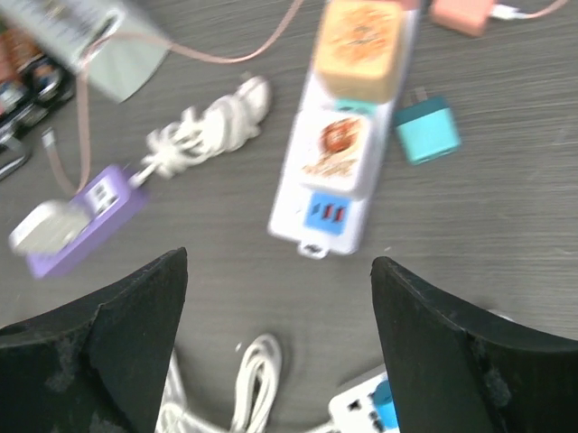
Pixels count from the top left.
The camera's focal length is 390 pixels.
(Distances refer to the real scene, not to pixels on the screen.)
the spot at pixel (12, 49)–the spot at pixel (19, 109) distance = 82 mm
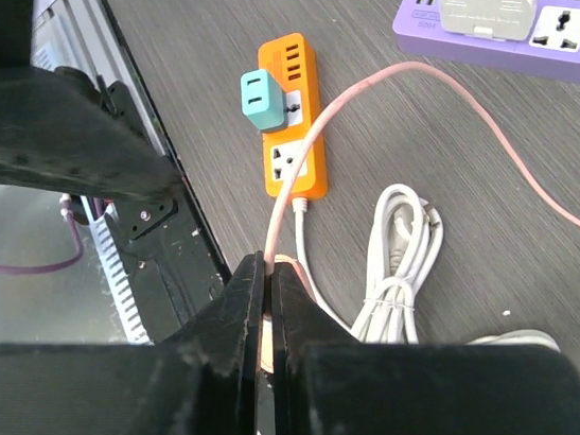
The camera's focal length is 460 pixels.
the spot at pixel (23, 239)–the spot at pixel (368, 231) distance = 444 mm
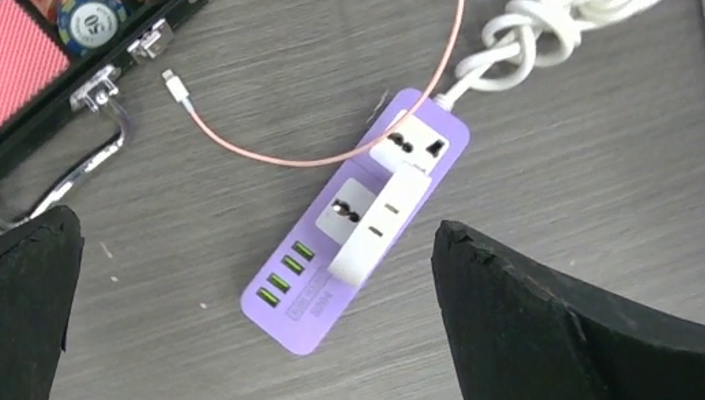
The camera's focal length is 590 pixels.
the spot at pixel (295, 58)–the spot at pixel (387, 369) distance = 195 mm
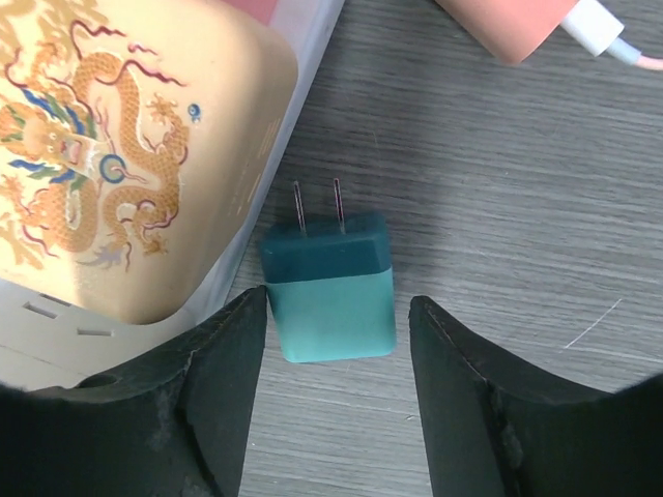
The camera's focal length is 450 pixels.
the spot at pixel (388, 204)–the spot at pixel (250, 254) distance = 55 mm
